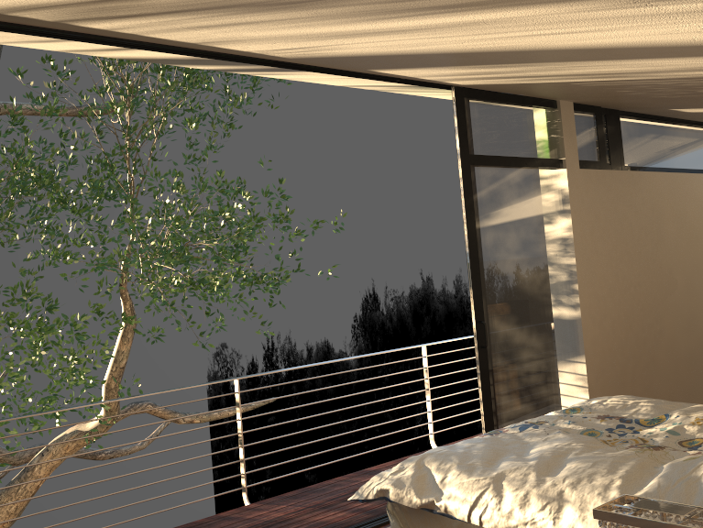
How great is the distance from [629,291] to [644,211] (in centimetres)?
71

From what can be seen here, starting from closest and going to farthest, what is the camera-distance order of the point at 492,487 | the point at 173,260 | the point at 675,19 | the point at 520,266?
the point at 675,19, the point at 492,487, the point at 520,266, the point at 173,260

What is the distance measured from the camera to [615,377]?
5.90m

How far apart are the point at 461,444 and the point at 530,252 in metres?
2.20

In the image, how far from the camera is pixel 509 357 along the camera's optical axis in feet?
17.0

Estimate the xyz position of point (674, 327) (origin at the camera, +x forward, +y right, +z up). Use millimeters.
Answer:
(6498, 2625, -519)

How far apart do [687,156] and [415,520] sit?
16.6 ft

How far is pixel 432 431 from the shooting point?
619 cm

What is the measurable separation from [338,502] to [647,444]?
2.24 meters

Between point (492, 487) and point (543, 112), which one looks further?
point (543, 112)

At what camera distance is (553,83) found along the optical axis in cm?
476

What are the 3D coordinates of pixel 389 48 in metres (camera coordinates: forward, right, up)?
(3.63, 0.18, 0.98)

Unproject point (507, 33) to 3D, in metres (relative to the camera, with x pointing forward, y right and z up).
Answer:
(3.17, 0.62, 0.92)

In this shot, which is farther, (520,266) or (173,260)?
(173,260)

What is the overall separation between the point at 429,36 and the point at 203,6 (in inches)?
37.4

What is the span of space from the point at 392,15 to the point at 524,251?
2.80 m

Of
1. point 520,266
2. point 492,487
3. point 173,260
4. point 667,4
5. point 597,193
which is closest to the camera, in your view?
point 667,4

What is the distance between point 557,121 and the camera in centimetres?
571

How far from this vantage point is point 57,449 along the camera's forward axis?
10803mm

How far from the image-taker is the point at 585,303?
572 centimetres

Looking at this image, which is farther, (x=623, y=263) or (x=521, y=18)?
(x=623, y=263)

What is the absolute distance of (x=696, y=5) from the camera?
255 centimetres

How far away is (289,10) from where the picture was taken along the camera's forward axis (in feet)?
9.43
